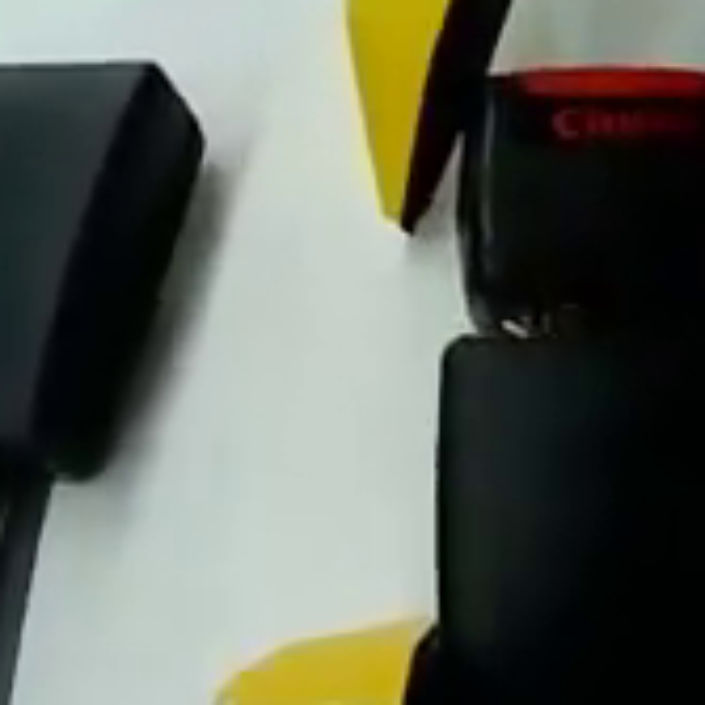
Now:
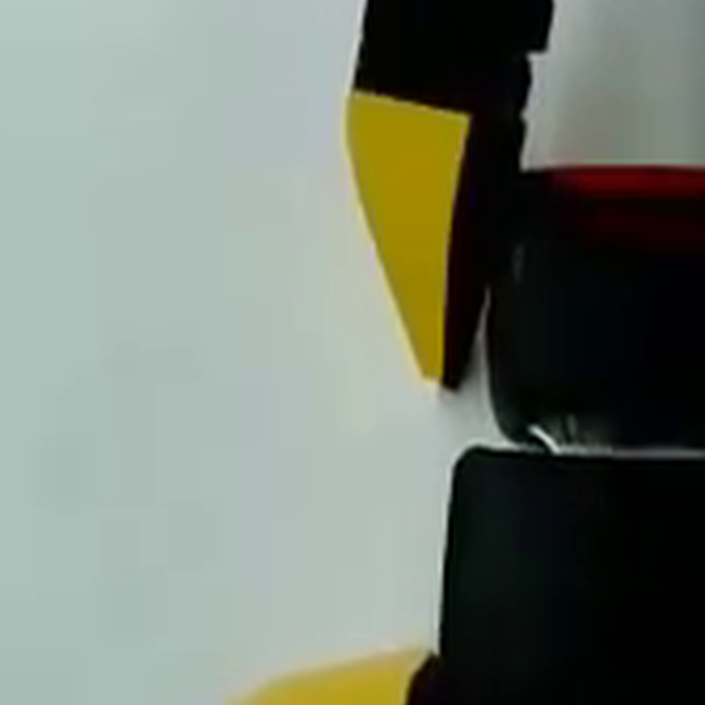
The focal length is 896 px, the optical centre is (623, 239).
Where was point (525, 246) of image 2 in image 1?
moved
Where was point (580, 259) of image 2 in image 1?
moved
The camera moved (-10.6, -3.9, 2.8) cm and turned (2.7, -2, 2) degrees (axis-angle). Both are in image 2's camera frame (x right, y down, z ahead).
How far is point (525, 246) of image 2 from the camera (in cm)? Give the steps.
In image 1: it moved, so can't triangulate
Depth ~ 14.1 cm
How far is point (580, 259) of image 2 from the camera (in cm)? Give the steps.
In image 1: it moved, so can't triangulate
Depth ~ 13.8 cm
